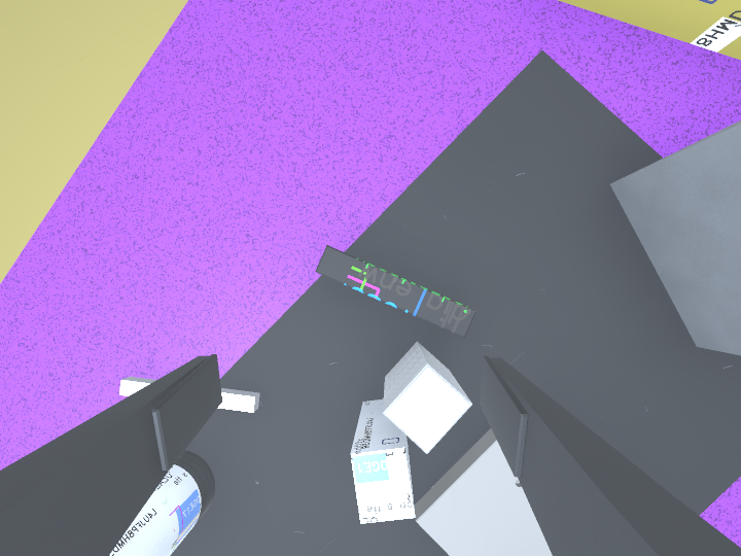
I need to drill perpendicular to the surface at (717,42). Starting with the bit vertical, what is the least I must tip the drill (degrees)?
90 deg
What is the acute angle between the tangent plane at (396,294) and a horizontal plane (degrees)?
0 deg
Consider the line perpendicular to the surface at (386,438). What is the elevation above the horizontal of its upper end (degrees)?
0 deg
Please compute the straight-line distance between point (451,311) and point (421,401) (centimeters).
5 centimeters
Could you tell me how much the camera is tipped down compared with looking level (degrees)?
86 deg
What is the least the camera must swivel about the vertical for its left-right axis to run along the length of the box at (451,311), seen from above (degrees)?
24 deg
